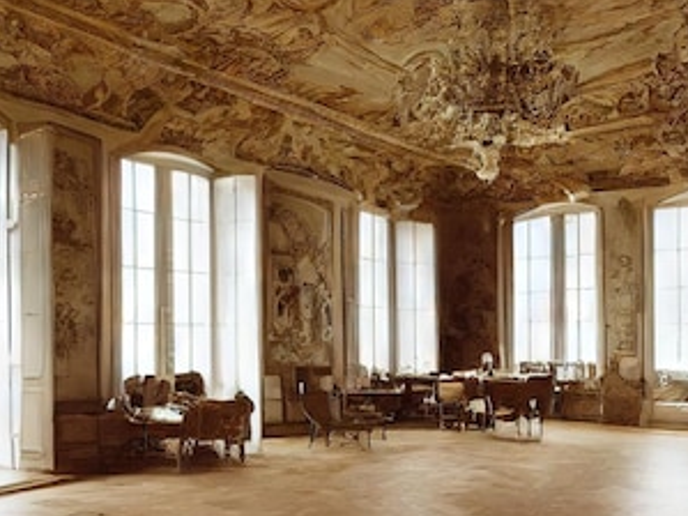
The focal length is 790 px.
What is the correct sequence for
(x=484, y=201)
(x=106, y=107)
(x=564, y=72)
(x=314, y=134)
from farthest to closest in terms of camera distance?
(x=484, y=201), (x=314, y=134), (x=106, y=107), (x=564, y=72)

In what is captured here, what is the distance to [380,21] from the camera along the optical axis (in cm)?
882

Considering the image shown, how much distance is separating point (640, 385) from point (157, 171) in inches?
343

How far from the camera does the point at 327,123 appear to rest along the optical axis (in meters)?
12.0

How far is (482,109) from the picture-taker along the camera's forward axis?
21.0 ft

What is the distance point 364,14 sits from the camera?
8617mm

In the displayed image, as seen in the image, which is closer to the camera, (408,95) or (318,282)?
(408,95)

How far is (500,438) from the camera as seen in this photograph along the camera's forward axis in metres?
11.3

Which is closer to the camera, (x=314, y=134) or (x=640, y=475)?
(x=640, y=475)

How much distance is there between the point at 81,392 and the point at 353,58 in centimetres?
515

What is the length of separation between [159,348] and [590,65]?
6.64 meters

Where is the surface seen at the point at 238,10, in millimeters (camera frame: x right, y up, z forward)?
(-1101, 2563, 8402)

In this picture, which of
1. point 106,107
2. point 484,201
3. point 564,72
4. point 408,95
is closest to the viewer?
point 564,72

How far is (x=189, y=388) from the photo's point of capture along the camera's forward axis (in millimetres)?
10501

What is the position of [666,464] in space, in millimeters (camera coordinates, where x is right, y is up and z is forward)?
(3725, -2386, 8988)

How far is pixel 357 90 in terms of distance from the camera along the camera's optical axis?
438 inches

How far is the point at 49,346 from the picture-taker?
8.64 metres

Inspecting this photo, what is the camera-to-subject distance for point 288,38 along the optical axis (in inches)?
362

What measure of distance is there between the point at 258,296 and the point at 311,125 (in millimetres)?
2763

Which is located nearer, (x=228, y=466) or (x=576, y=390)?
(x=228, y=466)

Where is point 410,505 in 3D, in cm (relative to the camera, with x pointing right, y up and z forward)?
(58, -215, 673)

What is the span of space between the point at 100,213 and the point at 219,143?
231cm

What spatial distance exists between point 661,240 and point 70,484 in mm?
10477
